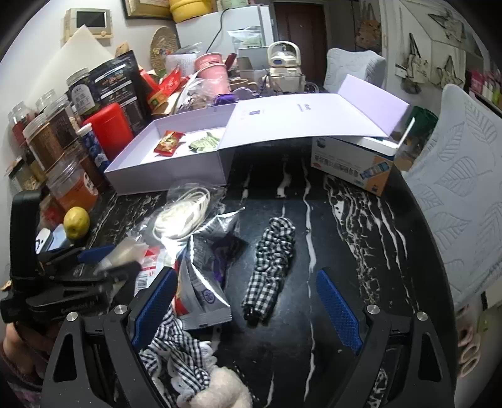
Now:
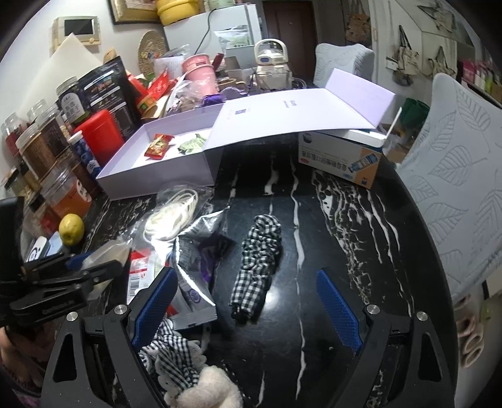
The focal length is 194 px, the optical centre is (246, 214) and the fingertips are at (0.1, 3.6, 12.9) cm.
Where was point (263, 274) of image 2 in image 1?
[277, 276]
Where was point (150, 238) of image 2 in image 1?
[160, 236]
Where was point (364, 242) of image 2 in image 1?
[373, 248]
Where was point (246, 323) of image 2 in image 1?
[257, 324]
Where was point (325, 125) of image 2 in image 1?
[339, 131]
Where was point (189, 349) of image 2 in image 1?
[201, 350]
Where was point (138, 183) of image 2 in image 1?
[148, 179]
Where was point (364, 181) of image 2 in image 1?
[374, 188]
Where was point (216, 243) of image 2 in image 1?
[229, 243]
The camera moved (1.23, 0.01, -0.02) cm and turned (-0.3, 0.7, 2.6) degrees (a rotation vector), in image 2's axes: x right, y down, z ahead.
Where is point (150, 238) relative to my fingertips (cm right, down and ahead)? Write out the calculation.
Match in image 1: (160, 236)
Lens distortion: small
Corrected for the turn = (160, 236) rotated by (0.3, -0.7, -2.6) degrees = (158, 239)
Parallax in x = 158 - 150 = 8 px, too small to triangulate
Depth ≈ 21.1 cm
Right of the camera ≈ -11.6 cm
Down from the camera ≈ 3.0 cm
Offset = (right, down, depth) - fingertips = (-11.6, 3.0, 21.1) - (0.1, 3.6, 12.9) = (-11.7, -0.6, 8.2) cm
Is that point where the fingertips would close? no
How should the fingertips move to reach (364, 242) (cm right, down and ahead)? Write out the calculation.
Match in image 1: (373, 248)
Lens distortion: too large to triangulate
Depth ≈ 18.0 cm
Right of the camera ≈ 12.7 cm
Down from the camera ≈ 3.1 cm
Offset = (right, down, depth) - fingertips = (12.7, 3.1, 18.0) - (0.1, 3.6, 12.9) = (12.6, -0.5, 5.1) cm
Is that point where the fingertips would close? no
